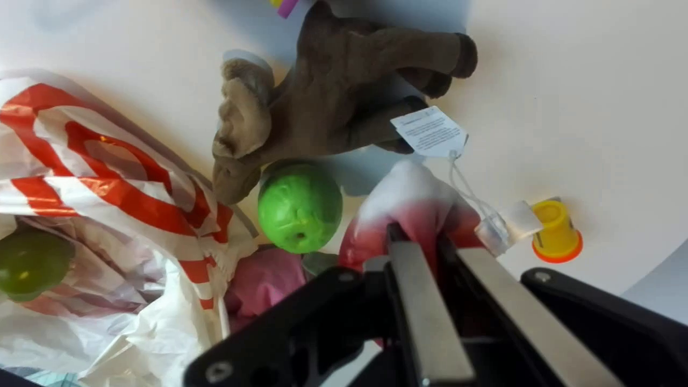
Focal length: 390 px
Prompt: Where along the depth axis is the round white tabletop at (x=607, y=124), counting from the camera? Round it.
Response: 0.36 meters

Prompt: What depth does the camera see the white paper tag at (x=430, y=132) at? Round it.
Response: 0.32 meters

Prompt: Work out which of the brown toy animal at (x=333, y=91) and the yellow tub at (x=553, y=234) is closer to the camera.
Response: the brown toy animal

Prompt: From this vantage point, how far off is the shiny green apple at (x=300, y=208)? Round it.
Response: 0.32 meters

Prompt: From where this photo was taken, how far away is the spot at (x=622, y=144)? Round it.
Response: 0.38 meters

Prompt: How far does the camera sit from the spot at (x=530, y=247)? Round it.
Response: 0.48 meters

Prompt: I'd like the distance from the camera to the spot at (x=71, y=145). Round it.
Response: 0.30 meters

